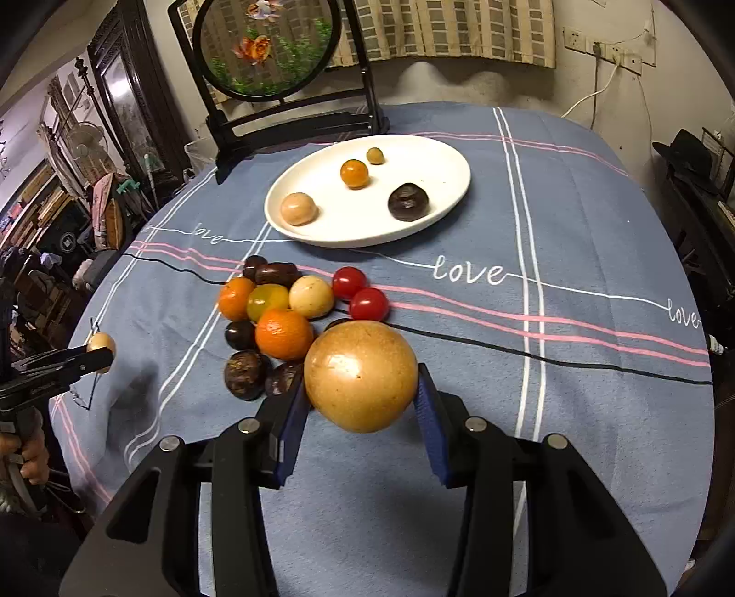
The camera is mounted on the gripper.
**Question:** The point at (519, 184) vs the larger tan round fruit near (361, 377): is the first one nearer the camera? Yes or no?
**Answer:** no

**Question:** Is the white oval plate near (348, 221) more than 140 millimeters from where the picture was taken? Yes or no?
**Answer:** yes

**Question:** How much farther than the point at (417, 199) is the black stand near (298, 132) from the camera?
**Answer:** roughly 196 millimeters

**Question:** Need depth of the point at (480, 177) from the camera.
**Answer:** roughly 309 millimeters

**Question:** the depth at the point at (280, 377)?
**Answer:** roughly 199 millimeters

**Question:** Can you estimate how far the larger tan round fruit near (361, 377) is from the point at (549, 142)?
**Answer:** roughly 473 millimeters

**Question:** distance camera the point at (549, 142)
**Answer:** roughly 330 millimeters

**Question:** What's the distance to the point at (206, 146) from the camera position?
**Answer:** roughly 967 millimeters

